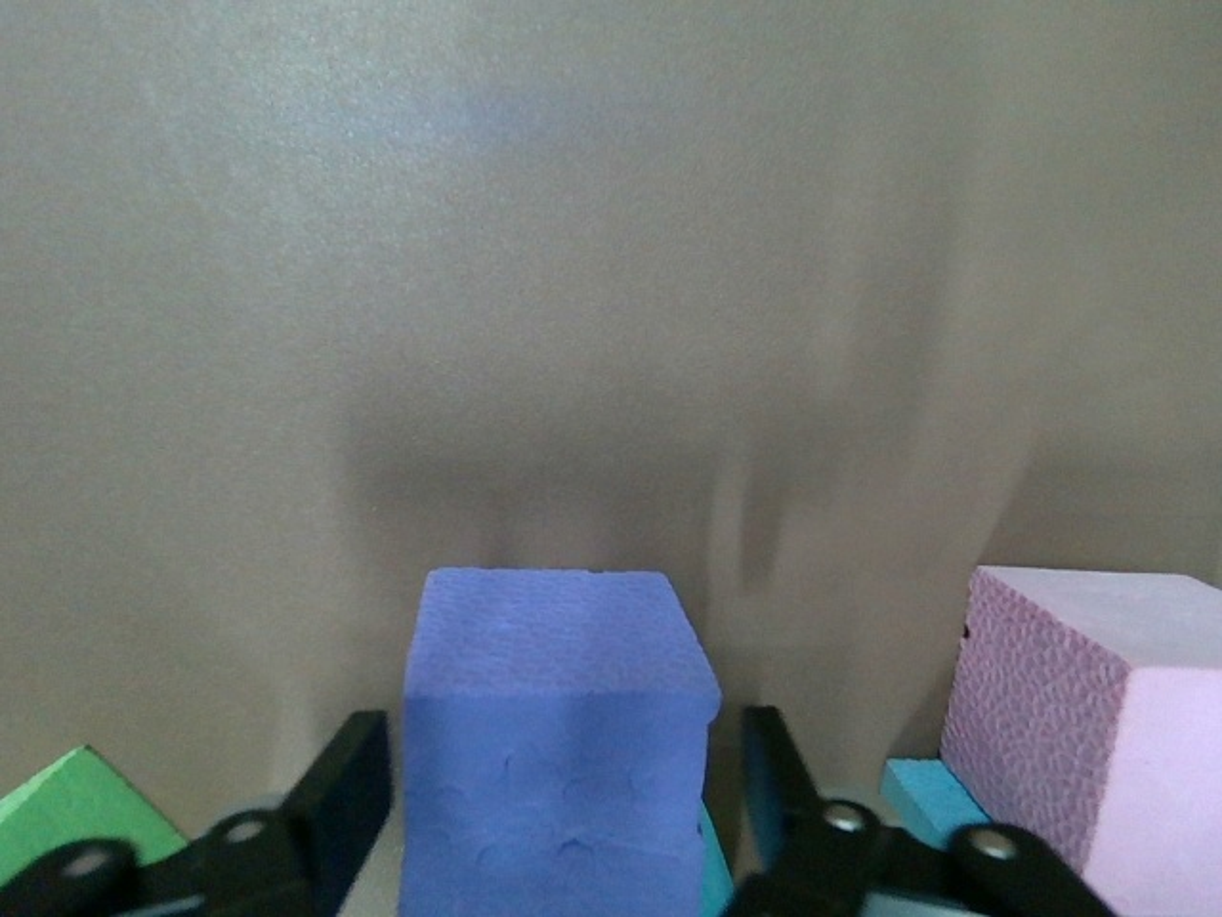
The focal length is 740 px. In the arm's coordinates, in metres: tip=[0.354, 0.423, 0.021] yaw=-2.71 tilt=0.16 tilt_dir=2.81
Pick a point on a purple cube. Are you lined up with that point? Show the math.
Purple cube: pixel (556, 734)
Where the gripper would land: (566, 730)
Offset right in the picture ~ -0.003 m
Offset up in the picture ~ 0.020 m
Picture right, in the arm's axes = (cos(yaw), sin(yaw)) = (cos(-2.71), sin(-2.71)) = (-0.908, -0.418)
Picture up, in the arm's axes = (-sin(yaw), cos(yaw)) = (0.418, -0.908)
Move = offset right * picture right + offset up * picture up = -0.003 * (-0.908, -0.418) + 0.020 * (0.418, -0.908) = (0.011, -0.017) m
New position = tip + move = (0.354, 0.423) + (0.011, -0.017) = (0.365, 0.406) m
Length of the move = sqrt(0.011**2 + (-0.017)**2) = 0.02025 m
Lined up (within 0.02 m)? 0.02025 >= 0.02, so no
